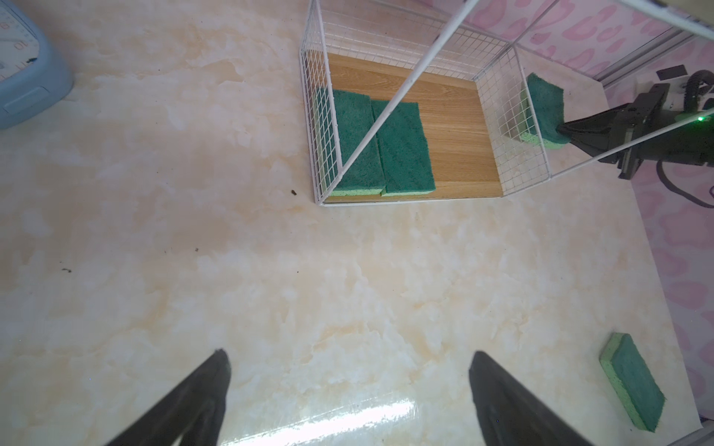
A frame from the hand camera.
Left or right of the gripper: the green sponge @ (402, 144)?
For the green sponge @ (402, 144), it's right.
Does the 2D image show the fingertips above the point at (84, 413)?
Yes.
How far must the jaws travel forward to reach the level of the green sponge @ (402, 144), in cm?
Still 25.3 cm.
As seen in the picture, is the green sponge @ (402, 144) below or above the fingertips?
In the picture, the green sponge @ (402, 144) is above the fingertips.
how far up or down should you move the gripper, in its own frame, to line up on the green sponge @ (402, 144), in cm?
You'd move 2.8 cm up.
